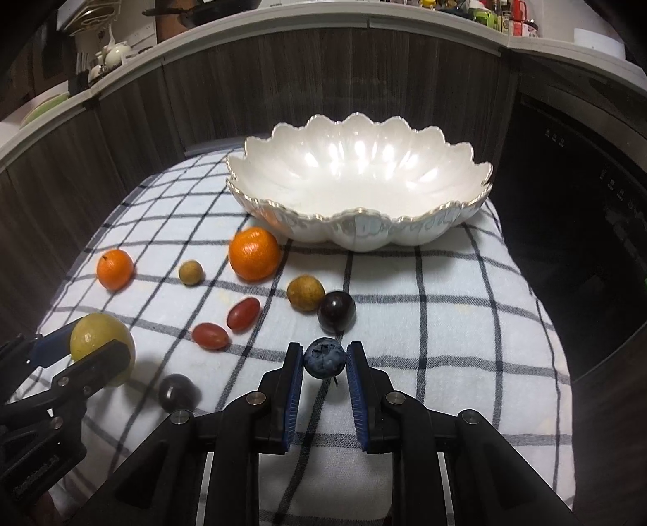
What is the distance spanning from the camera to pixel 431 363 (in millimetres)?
149

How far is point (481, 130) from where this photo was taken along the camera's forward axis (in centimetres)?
55.8

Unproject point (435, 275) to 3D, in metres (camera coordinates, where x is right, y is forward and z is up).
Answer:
(0.094, 0.202, -0.009)

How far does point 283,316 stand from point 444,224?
0.451 feet

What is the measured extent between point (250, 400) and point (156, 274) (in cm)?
22.0

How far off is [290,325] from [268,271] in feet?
0.168

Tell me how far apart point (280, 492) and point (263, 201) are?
185mm

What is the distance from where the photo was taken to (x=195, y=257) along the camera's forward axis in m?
0.240

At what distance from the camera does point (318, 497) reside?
0.094 m

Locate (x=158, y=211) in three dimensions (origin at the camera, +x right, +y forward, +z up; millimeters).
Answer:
(-241, 312, 79)

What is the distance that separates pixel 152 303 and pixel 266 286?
11.5 centimetres

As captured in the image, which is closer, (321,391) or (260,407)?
(260,407)

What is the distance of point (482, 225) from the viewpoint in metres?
0.248

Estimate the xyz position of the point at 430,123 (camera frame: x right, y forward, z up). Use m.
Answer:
(0.289, 0.583, 0.386)

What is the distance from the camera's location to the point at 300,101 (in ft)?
1.935

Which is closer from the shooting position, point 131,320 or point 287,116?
point 131,320

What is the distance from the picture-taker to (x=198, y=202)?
315 millimetres

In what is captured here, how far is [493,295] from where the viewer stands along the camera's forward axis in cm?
17.8

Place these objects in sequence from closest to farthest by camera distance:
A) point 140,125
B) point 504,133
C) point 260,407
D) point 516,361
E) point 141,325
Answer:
point 260,407 → point 516,361 → point 141,325 → point 504,133 → point 140,125

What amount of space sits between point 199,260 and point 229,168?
0.326 feet

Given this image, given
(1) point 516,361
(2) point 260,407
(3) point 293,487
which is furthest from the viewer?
(1) point 516,361

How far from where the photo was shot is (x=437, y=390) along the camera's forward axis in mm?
135

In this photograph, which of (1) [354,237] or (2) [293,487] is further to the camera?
(1) [354,237]
